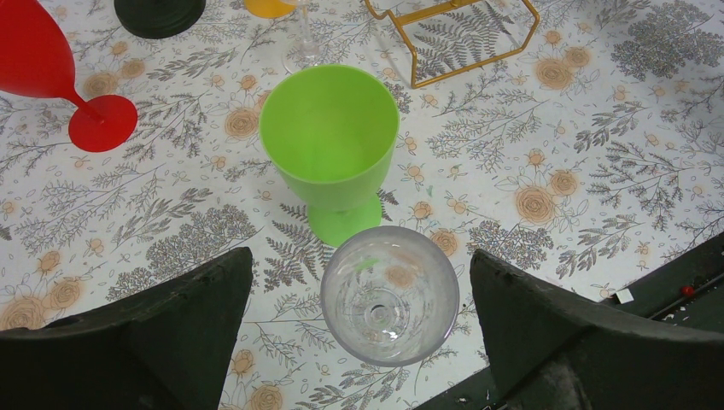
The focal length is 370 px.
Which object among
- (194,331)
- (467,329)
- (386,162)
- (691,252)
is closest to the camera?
(194,331)

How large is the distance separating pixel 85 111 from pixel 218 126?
0.448ft

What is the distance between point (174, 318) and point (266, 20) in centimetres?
46.4

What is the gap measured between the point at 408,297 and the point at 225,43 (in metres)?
0.431

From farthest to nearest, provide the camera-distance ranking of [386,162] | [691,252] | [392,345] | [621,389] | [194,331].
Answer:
[691,252] > [386,162] > [392,345] > [194,331] > [621,389]

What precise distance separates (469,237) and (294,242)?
173 millimetres

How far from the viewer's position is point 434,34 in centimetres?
45.2

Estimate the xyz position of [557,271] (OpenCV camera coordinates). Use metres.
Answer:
(0.187, 0.060, 0.352)

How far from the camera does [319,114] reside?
0.264 metres

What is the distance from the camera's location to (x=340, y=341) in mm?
139

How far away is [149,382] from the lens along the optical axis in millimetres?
79

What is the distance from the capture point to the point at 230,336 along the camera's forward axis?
0.409 feet

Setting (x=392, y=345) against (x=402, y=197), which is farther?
(x=402, y=197)

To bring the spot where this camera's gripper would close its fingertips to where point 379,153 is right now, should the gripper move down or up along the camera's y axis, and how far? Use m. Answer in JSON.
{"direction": "up", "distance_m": 0.058}

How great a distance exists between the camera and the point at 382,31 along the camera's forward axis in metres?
0.455

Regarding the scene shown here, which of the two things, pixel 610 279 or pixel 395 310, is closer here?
pixel 395 310

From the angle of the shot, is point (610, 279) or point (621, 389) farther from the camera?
point (610, 279)

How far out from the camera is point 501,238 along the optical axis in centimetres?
36.3

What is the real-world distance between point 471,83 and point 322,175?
0.233 meters

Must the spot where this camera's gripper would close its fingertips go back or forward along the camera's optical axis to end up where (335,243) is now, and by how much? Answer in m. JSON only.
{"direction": "forward", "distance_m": 0.212}

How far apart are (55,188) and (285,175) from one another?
0.327 metres

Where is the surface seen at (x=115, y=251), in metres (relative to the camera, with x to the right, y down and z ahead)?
(-0.247, 0.042, 0.361)

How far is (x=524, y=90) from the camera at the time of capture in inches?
16.65

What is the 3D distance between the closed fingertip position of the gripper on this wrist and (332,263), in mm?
11

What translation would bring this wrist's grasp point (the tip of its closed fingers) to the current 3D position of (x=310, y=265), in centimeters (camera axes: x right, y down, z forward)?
(-5.0, 3.6, 20.6)

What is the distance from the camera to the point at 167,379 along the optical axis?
3.37 inches

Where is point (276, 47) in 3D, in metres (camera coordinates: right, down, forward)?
(-0.107, -0.197, 0.446)
